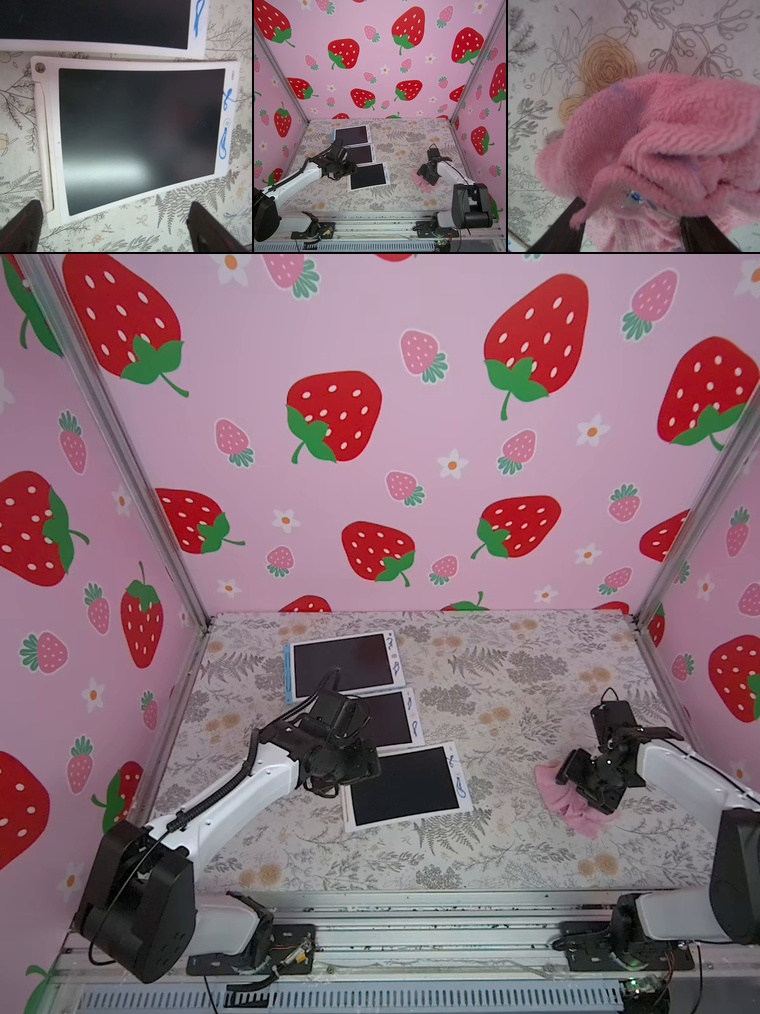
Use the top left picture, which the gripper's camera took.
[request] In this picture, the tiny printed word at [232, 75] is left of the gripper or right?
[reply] For the tiny printed word at [232, 75], it's right.
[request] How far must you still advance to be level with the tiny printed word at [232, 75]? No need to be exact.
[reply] Roughly 16 centimetres.
